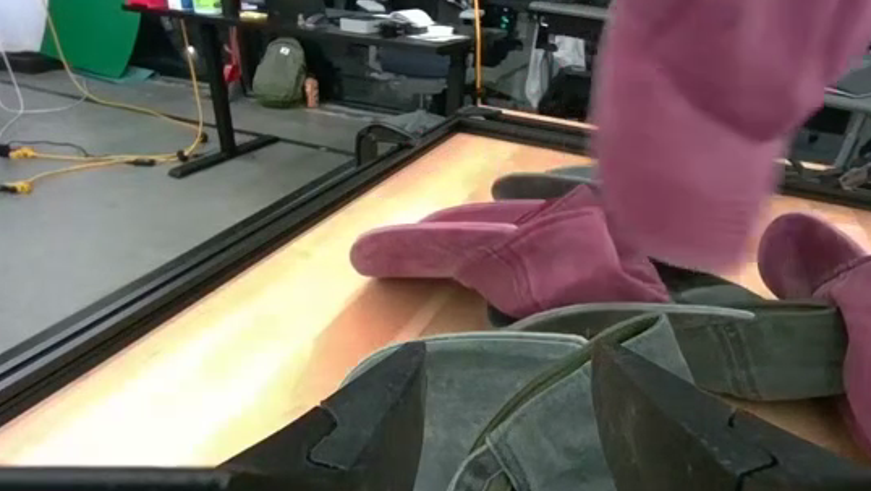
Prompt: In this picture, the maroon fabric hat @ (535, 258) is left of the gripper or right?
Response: From what I can see, right.

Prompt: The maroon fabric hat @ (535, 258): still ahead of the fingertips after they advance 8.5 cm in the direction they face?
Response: Yep

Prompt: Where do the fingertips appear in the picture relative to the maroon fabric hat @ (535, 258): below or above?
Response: The fingertips appear below the maroon fabric hat @ (535, 258) in the picture.

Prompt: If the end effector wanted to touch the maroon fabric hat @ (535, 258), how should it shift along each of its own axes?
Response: It's 3.2 cm right, 4.5 cm down and 21.1 cm forward in the gripper's frame.

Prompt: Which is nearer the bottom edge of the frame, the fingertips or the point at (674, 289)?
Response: The fingertips are closer to the bottom edge than the point at (674, 289).

